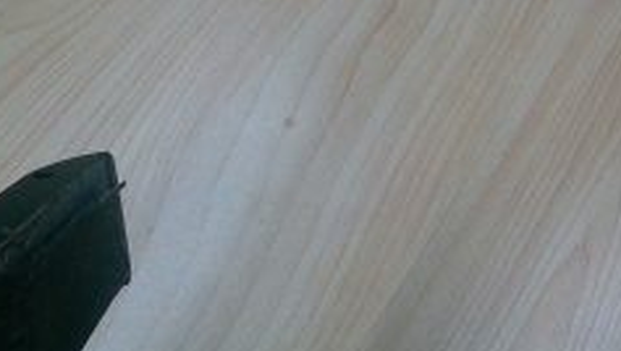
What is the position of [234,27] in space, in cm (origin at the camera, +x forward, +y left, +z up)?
(23.7, 3.1, 6.1)

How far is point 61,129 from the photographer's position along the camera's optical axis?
8.46 inches

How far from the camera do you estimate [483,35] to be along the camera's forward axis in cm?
23.3

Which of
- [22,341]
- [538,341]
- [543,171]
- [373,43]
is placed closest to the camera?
[22,341]

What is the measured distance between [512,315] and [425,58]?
0.349 feet

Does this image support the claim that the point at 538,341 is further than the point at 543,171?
No

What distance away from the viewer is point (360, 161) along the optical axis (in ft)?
0.673

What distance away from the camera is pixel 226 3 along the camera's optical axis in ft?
0.800

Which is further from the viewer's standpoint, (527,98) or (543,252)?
(527,98)

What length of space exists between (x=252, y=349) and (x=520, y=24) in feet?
0.555

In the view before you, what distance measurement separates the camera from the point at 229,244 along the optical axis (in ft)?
0.627

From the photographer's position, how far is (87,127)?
215 millimetres

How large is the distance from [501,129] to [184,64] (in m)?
0.125

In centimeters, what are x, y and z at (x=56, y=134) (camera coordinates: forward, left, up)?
(21.4, 9.2, 1.5)

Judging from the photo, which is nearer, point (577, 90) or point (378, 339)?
point (378, 339)

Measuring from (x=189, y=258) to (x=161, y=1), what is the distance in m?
0.117

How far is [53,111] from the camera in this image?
0.219 metres

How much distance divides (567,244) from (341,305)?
3.14 inches

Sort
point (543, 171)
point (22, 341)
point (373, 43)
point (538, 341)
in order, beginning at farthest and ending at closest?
point (373, 43), point (543, 171), point (538, 341), point (22, 341)

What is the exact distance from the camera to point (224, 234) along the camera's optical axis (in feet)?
0.634

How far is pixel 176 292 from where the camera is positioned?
0.604 ft

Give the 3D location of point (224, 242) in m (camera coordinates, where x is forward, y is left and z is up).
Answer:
(0.192, 0.028, -0.022)

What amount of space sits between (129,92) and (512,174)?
146 millimetres
